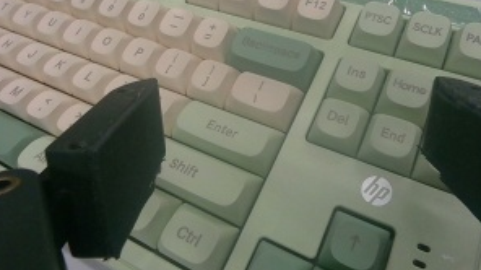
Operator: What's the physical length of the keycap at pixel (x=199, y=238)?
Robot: It measures roughly 0.022 metres.
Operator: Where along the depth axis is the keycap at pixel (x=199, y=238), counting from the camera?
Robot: It's roughly 0.111 metres from the lens.
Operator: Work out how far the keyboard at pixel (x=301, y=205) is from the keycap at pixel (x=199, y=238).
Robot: It comes to 0.034 metres.
